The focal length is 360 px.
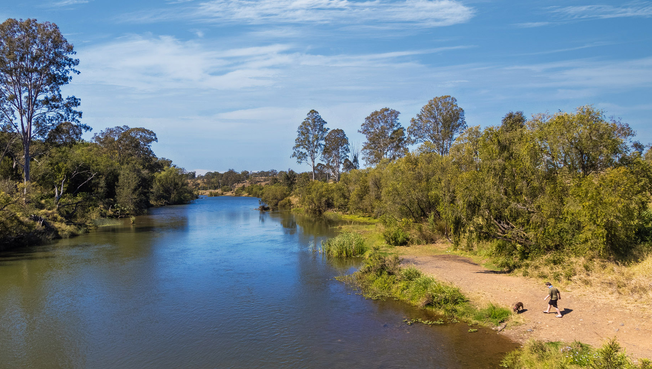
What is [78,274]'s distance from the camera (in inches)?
819

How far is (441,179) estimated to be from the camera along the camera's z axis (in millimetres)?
25739

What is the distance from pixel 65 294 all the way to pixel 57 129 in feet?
83.6

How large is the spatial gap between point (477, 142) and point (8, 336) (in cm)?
2379

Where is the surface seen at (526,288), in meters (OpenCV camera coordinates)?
(8.49, 4.41, 15.59)

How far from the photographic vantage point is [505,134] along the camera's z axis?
19.8 m

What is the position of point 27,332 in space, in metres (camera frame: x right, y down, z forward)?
(-11.17, 5.55, 13.05)

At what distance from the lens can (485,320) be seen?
44.4ft

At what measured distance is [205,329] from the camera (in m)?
13.7

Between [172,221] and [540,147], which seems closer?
[540,147]

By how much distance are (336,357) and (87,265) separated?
19.4m

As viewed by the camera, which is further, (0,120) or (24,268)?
(0,120)

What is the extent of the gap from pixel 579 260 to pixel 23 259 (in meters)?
32.8

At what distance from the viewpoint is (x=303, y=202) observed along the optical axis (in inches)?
2649

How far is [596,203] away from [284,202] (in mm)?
62945

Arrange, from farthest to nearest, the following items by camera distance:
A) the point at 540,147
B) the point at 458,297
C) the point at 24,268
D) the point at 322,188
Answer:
the point at 322,188 → the point at 24,268 → the point at 540,147 → the point at 458,297

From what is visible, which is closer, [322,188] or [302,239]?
[302,239]

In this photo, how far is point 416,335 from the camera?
508 inches

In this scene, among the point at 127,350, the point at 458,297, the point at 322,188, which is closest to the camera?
the point at 127,350

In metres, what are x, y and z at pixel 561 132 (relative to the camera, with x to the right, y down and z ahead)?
(10.93, -2.39, 17.28)

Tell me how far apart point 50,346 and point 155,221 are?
42.5m

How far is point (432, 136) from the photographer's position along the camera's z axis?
161ft

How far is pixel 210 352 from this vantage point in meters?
11.8
